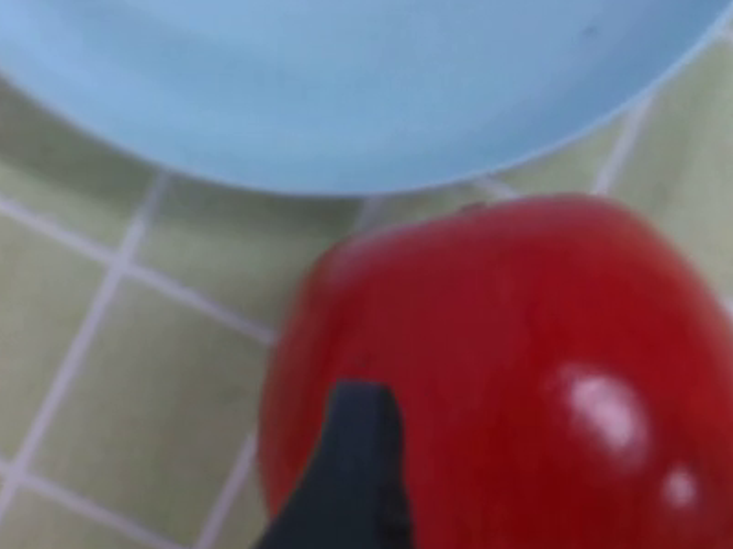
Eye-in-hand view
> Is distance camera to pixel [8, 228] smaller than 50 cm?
Yes.
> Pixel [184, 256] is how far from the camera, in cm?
21.9 cm.
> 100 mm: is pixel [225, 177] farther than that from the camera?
Yes.
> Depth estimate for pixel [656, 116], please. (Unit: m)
0.223 m.
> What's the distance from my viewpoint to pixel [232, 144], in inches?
8.1 in.
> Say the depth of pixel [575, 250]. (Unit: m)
0.169 m.
